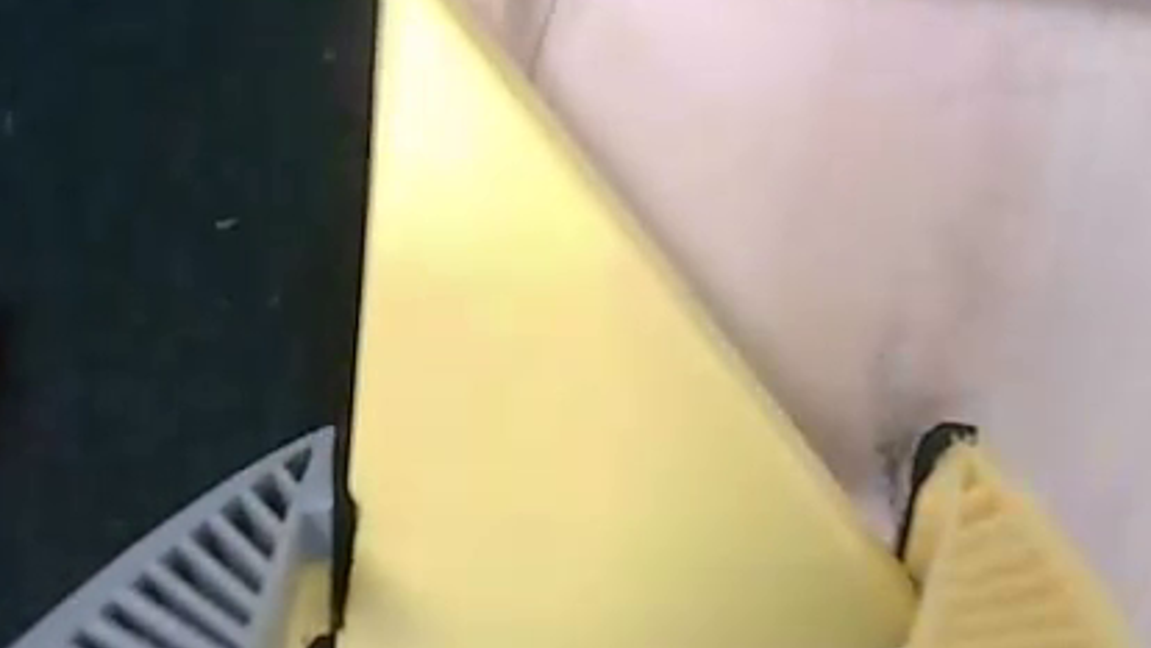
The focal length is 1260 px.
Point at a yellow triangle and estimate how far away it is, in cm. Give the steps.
Pixel: (613, 563)
Endpoints: (353, 446), (835, 482)
Span in the image = √((835 − 353)² + (482 − 446)²) = 483 px
True span ≈ 4.1 cm
Depth = focal length × true span / span in the image = 1260 × 4.1 / 483 = 10.7 cm
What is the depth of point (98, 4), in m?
0.103
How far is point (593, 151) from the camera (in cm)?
11.1
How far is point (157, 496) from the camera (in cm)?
12.1
